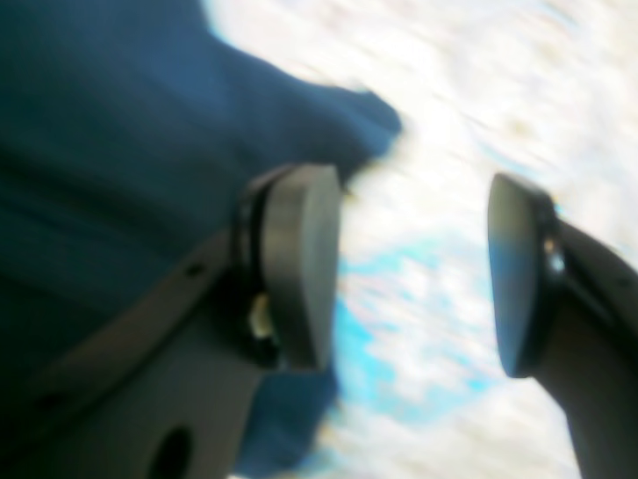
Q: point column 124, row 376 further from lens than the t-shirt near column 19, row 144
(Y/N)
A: N
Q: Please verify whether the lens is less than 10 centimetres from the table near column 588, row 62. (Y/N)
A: N
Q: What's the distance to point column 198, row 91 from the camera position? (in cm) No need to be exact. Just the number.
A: 21
